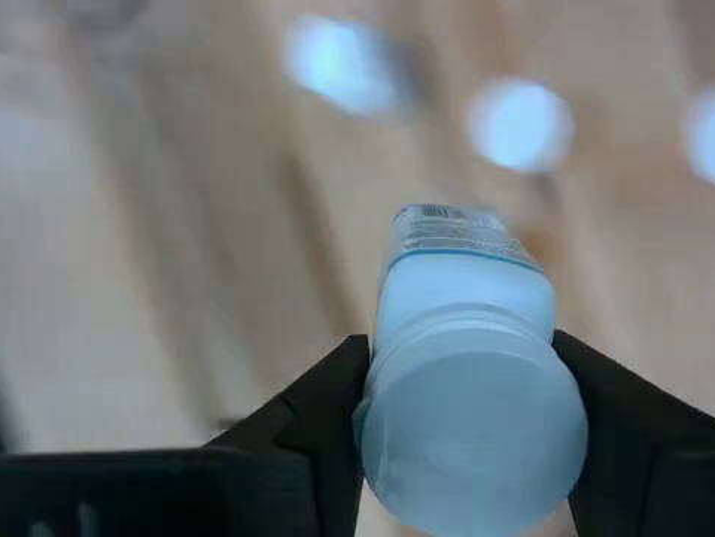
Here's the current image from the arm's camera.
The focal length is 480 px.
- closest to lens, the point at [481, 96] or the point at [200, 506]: point at [200, 506]
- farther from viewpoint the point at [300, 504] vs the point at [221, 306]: point at [221, 306]
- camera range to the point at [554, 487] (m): 0.074
